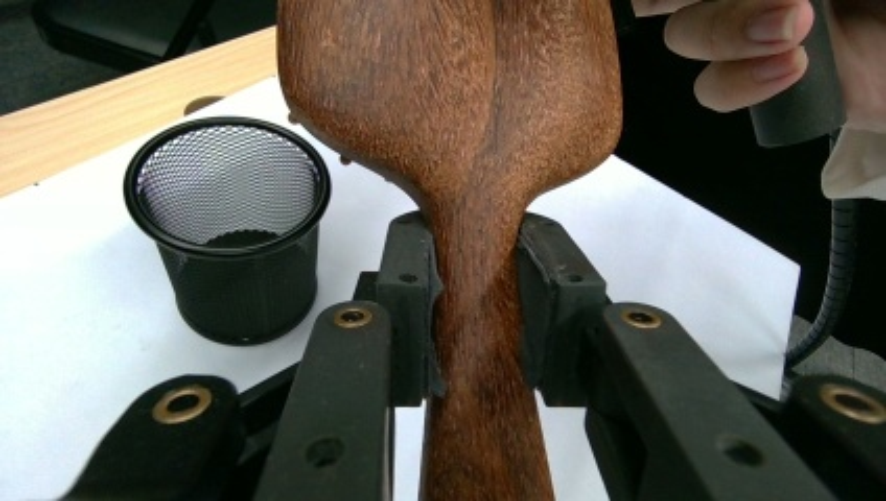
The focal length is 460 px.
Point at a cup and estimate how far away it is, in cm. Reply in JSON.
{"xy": [226, 182], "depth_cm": 26.2}
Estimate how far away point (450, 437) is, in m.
0.09
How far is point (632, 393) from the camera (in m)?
0.06
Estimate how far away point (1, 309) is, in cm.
24.7
